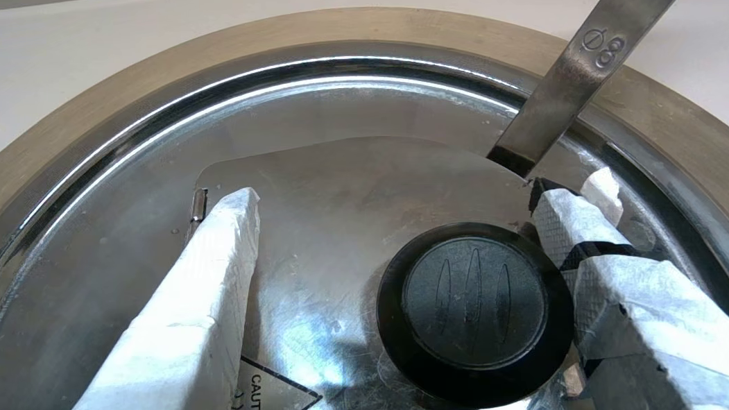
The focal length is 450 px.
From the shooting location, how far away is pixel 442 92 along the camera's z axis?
0.549 ft

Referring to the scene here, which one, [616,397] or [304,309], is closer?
[616,397]

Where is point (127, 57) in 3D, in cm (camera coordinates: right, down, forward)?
(-9.8, -6.1, 18.4)

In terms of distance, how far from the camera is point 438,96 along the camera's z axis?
0.17 metres

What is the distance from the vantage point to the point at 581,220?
97mm

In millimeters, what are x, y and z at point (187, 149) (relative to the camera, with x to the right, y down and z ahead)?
(-59, -19, 150)

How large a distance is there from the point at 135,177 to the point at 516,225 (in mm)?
122

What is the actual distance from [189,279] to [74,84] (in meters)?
0.14

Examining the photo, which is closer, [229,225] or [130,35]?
[229,225]

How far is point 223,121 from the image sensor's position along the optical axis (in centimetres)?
16.3

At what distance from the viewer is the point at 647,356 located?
0.07 metres

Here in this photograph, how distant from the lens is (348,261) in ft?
0.39

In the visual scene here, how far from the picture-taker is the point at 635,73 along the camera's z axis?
0.17 metres

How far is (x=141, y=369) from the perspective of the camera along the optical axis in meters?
0.06

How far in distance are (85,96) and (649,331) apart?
0.20 metres

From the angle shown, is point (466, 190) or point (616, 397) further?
point (466, 190)

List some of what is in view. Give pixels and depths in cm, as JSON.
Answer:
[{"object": "flat steel ladle handle", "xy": [579, 71], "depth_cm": 13.4}, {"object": "caution sticker", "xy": [274, 391], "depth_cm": 10.2}, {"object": "round shiny stainless lid", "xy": [329, 197], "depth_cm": 12.9}]
